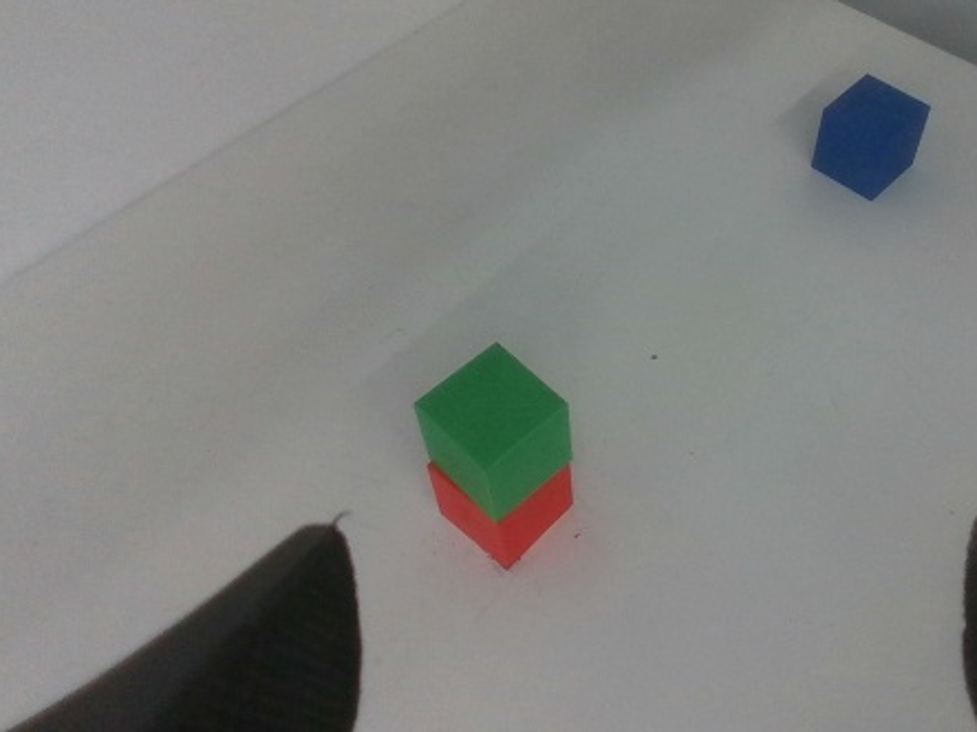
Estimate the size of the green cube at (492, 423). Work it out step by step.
Physical size ≈ 6.9 cm
Opposite edges: (450, 377), (545, 482)
Apparent size = √((545 - 450)² + (482 - 377)²) = 142 px
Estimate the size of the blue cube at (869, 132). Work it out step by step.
Physical size ≈ 6.7 cm
Opposite edges: (844, 184), (892, 87)
Apparent size = √((892 - 844)² + (184 - 87)²) = 108 px
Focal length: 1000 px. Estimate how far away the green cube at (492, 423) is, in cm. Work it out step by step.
Distance = focal length × physical size / apparent size = 1000 × 6.9 / 142 = 48.6 cm
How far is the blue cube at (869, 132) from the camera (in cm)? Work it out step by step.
Distance = focal length × physical size / apparent size = 1000 × 6.7 / 108 = 62.0 cm
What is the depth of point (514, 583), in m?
0.51
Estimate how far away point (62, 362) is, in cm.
59.7
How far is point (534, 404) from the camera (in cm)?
45.0
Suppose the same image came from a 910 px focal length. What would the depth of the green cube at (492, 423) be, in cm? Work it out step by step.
Distance = focal length × physical size / apparent size = 910 × 6.9 / 142 = 44.2 cm
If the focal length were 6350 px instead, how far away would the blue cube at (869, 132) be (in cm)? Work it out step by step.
Distance = focal length × physical size / apparent size = 6350 × 6.7 / 108 = 393.9 cm
